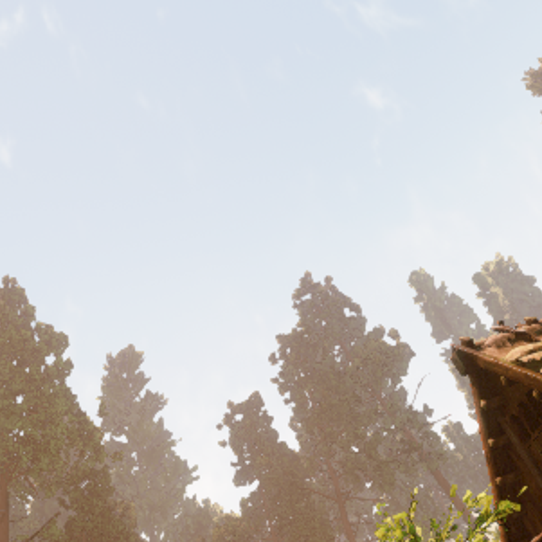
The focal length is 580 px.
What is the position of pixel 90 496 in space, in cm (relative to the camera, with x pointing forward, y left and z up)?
(6301, 1841, -2282)

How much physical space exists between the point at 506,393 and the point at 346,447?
191 ft

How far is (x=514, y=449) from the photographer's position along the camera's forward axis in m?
15.1

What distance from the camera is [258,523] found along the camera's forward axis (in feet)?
220

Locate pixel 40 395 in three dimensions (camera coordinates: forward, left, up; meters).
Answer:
(61.21, 23.31, -12.27)

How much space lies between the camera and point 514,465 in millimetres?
15286

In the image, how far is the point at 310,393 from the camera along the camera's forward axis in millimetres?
77442

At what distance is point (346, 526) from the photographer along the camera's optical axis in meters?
67.3

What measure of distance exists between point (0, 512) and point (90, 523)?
807cm

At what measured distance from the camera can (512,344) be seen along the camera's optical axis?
14.7 m

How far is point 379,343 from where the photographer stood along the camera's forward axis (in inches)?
3051

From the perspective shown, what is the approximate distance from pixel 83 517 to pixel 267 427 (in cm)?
2682

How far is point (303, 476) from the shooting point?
70226 millimetres

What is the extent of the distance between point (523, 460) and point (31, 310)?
62206mm

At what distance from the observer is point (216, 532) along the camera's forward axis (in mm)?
65888

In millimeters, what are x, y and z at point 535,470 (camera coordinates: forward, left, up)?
(14207, -6398, -4721)

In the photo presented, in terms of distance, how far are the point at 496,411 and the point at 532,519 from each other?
9.11ft
